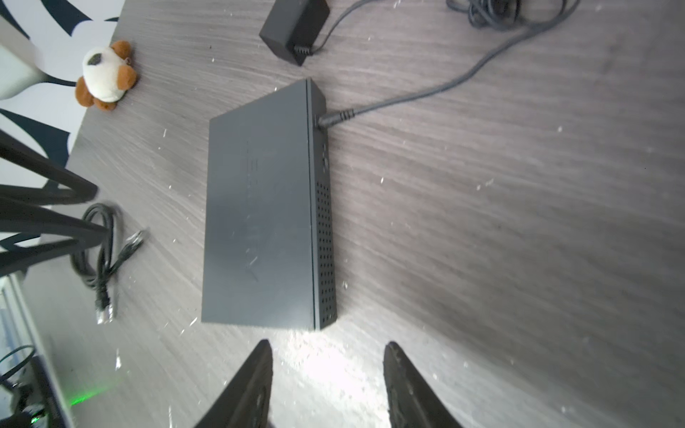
> When the gripper slides sideways to push the switch, which side of the gripper leads, right or left, from the camera's view?
left
> Camera's-eye view: which sideways move, right or left, would risk hitting the switch?
left
